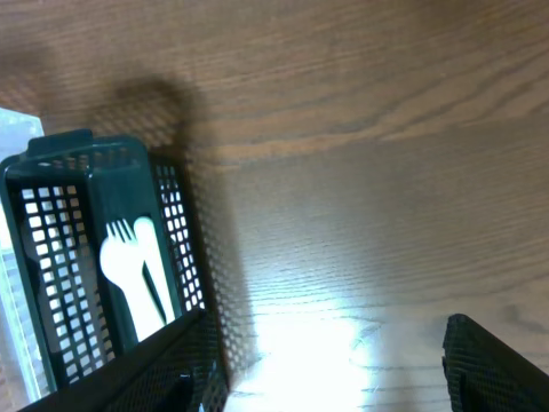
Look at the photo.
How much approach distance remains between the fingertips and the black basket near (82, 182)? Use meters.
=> Projected onto the approach axis, the distance from the fingertips to the black basket near (82, 182) comes to 0.272 meters.
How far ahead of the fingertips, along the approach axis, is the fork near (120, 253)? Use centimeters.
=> Along where the gripper points, the separation between its tips and the fork near (120, 253) is 24.6 centimeters.
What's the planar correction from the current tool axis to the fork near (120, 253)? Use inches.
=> To line the gripper up with the fork near (120, 253) in its own frame, it should move 8.3 inches left and 5.1 inches down.
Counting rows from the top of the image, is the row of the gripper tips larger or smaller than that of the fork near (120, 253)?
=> The row number is larger for the gripper tips.
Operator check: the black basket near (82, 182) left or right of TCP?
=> Relative to the gripper, the black basket near (82, 182) is on the left.
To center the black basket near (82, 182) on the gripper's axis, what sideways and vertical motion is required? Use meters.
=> Aligning the claw with the black basket near (82, 182) in the gripper frame takes 0.247 meters left and 0.062 meters down.
